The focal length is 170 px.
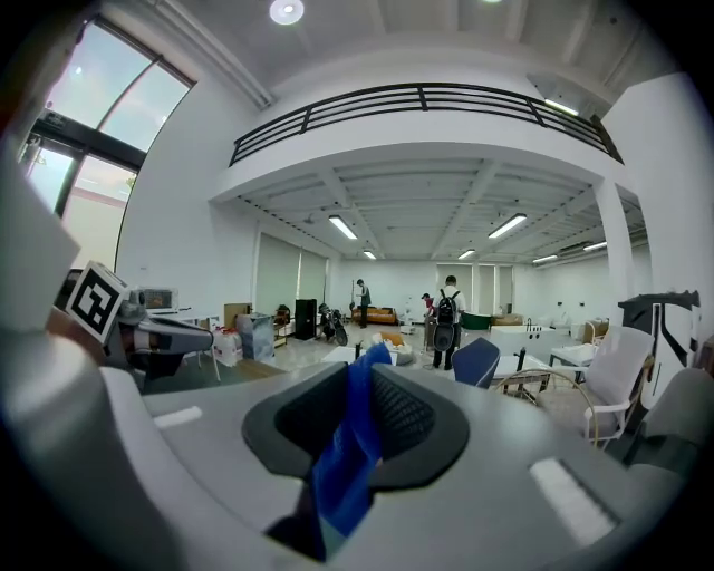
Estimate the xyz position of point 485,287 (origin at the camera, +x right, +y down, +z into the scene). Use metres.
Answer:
(3.941, 0.168, 4.607)

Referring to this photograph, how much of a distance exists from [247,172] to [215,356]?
8.575 ft

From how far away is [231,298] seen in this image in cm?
267.9

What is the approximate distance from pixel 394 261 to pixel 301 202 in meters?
3.496

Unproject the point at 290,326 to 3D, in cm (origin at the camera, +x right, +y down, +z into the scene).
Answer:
(-186.1, 118.8, 425.6)

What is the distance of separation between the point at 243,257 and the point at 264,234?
31.68 inches

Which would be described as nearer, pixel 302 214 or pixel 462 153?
pixel 462 153

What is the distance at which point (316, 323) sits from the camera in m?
4.444

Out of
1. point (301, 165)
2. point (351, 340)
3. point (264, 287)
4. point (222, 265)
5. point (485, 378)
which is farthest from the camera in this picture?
point (351, 340)

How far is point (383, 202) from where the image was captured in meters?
2.726

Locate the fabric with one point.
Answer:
[348,452]

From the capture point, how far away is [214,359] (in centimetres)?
141.8

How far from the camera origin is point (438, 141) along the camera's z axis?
1.124m

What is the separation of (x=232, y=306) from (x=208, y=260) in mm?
926

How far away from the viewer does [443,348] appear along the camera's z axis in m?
2.504

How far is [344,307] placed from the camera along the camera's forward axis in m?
5.888

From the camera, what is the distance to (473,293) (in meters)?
4.716

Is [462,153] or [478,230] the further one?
[478,230]
